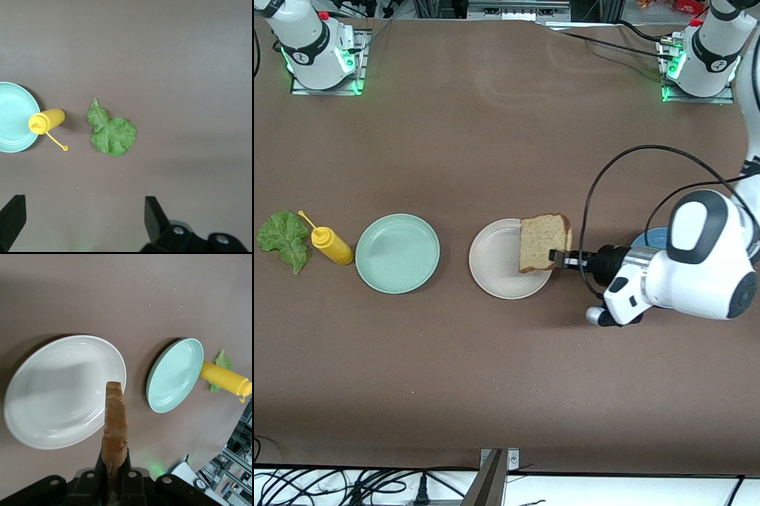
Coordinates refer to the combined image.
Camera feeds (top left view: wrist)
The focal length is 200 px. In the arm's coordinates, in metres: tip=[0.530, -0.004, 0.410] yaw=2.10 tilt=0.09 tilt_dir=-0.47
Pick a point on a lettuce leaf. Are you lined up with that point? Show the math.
Lettuce leaf: at (111, 132)
Going straight down, the gripper lands at: (106, 124)
Gap right in the picture ≈ 0.013 m
Gap up in the picture ≈ -0.023 m
Picture right, in the arm's axes = (cos(yaw), sin(yaw)) = (cos(2.10), sin(2.10)) = (-0.505, 0.863)
Picture up, in the arm's axes = (-sin(yaw), cos(yaw)) = (-0.863, -0.505)
Move = gap right · picture right + gap up · picture up = 0.013 · (-0.505, 0.863) + (-0.023) · (-0.863, -0.505) = (0.013, 0.023) m
Goal = tip + move = (0.530, -0.004) + (0.013, 0.023) = (0.543, 0.019) m
Distance to move = √(0.013² + 0.023²) = 0.026 m
Lined up (within 0.02 m)? 0.026 ≥ 0.02, so no
